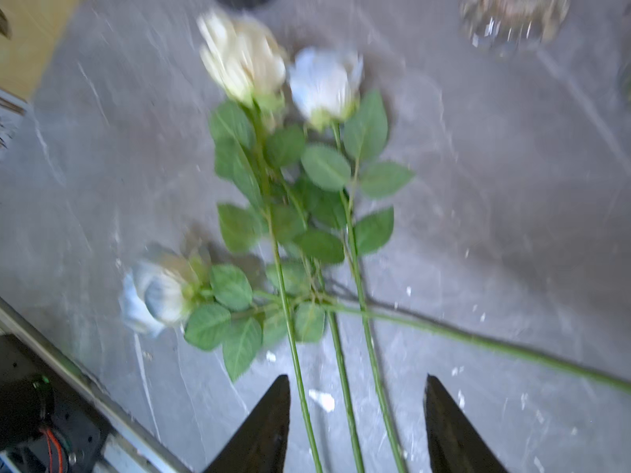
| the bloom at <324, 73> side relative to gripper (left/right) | Left |
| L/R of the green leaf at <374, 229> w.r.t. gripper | Right |
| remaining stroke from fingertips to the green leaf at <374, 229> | 16.8 centimetres |
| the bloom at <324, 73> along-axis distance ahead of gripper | 19.3 centimetres |
